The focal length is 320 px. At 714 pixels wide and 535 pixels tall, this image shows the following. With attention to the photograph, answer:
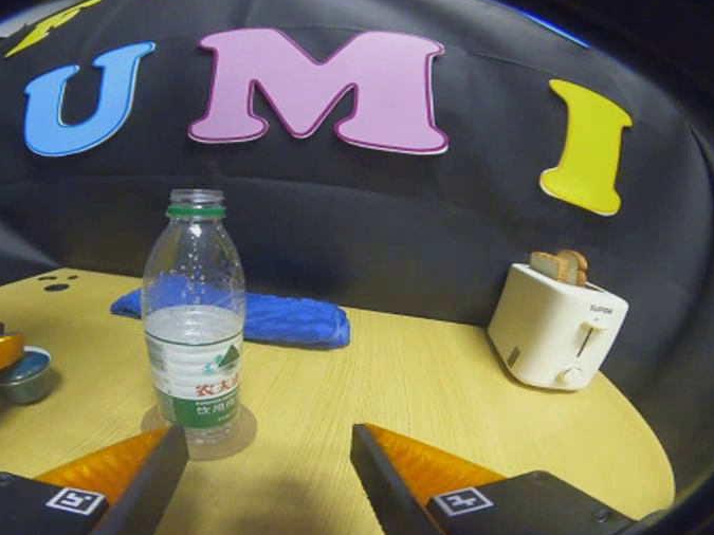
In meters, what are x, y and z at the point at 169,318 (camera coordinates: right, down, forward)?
(-0.103, 0.030, 0.155)

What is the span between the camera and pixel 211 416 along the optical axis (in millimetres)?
179

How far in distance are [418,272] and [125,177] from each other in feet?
1.948

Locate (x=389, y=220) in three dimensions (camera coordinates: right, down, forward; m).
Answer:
(0.059, -0.092, 0.542)

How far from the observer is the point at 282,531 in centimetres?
13.0

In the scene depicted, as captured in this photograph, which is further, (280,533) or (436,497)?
(280,533)

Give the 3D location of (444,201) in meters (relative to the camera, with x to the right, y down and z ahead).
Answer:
(0.157, -0.133, 0.523)

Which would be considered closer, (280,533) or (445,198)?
(280,533)

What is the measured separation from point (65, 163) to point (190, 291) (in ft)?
2.006

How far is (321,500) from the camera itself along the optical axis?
0.166 metres

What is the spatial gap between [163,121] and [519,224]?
0.664 m

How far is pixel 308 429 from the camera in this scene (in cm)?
24.8

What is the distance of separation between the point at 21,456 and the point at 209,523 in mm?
176

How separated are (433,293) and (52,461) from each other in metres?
0.632

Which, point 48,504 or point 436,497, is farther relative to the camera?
point 436,497

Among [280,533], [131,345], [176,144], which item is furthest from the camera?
[176,144]

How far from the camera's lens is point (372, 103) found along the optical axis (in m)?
0.439

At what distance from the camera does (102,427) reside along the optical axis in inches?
6.74

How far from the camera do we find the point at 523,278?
0.480 m

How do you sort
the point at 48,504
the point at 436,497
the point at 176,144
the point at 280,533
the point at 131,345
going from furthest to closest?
the point at 176,144
the point at 131,345
the point at 280,533
the point at 436,497
the point at 48,504

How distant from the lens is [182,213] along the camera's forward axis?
0.520 ft

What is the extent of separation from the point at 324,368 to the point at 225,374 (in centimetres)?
20.1

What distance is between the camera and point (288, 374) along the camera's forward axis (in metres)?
0.336
